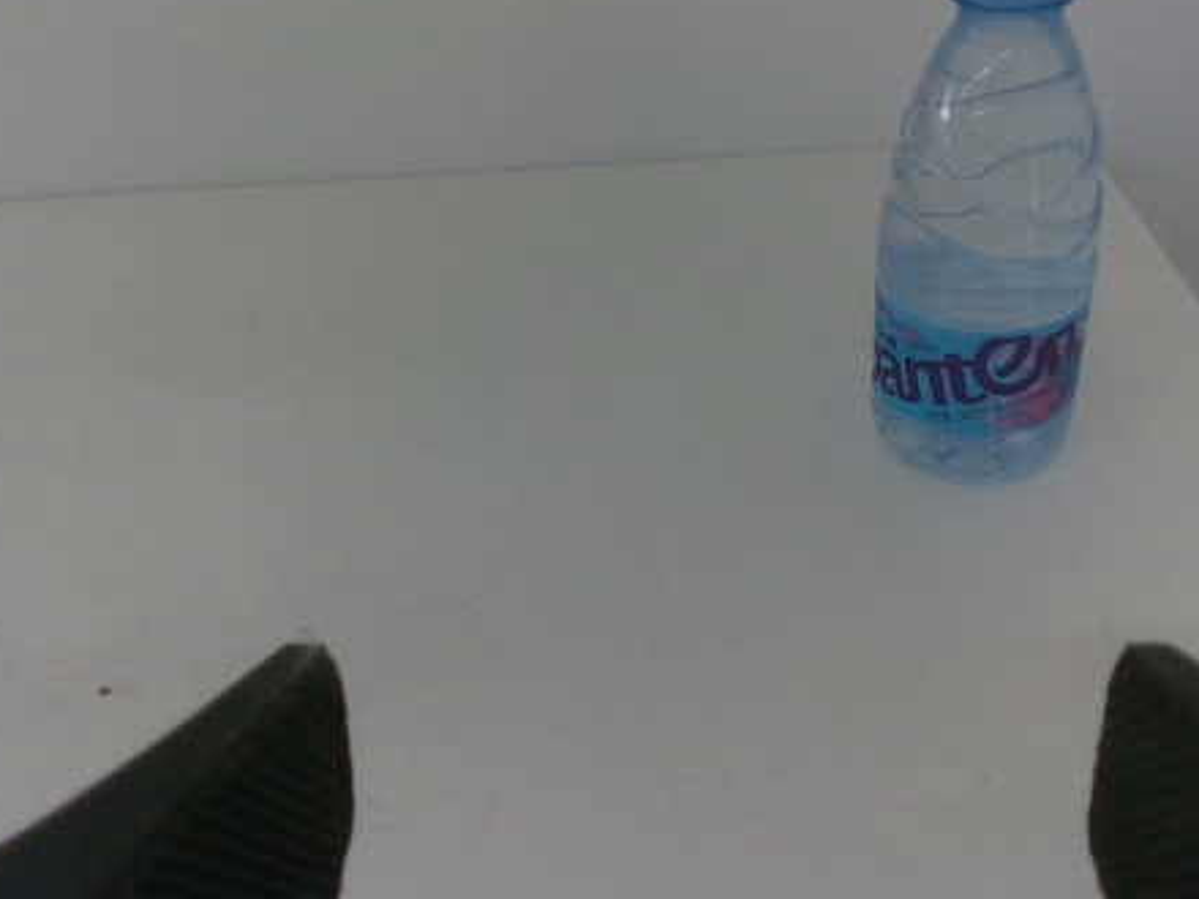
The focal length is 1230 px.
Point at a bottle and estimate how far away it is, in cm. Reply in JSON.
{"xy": [987, 260], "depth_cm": 36.4}
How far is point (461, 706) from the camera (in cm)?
33.8
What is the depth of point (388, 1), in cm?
59.0
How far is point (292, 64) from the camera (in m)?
0.607
